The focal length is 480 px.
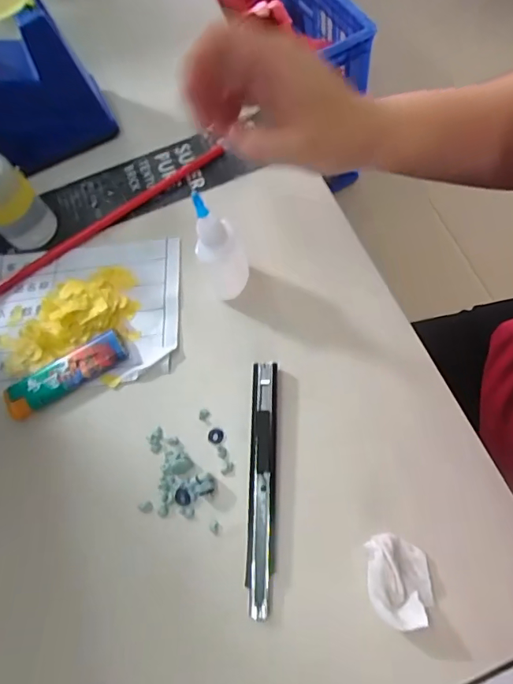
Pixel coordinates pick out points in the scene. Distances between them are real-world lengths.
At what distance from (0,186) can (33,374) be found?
12.5cm

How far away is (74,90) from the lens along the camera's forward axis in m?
0.36

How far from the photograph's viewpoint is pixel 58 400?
1.037 feet

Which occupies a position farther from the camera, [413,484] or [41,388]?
[41,388]

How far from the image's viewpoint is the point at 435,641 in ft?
0.77

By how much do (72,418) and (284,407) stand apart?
13.4 cm

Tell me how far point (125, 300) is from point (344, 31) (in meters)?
0.92

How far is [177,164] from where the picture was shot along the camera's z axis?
38.1 centimetres

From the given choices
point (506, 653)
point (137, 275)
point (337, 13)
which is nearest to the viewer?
point (506, 653)

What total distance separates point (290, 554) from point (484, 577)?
10.0 cm

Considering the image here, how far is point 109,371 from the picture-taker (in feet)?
1.04

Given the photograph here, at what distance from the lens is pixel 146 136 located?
1.338ft

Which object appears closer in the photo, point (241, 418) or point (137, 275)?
point (241, 418)

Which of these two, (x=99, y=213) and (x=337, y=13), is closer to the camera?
(x=99, y=213)

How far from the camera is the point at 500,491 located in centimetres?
25.6

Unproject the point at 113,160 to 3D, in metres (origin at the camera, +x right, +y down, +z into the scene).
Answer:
(-0.119, -0.153, 0.407)

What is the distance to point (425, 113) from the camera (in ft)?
0.93

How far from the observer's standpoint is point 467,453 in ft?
0.87

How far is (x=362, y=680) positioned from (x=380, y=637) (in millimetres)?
20

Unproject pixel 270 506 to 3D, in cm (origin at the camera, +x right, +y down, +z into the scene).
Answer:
(0.9, 9.0, 26.8)

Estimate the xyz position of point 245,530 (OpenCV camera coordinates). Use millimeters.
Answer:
(-5, 103, 269)

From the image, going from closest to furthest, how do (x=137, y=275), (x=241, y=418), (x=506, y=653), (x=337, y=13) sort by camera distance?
(x=506, y=653)
(x=241, y=418)
(x=137, y=275)
(x=337, y=13)

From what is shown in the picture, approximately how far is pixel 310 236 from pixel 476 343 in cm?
26.6
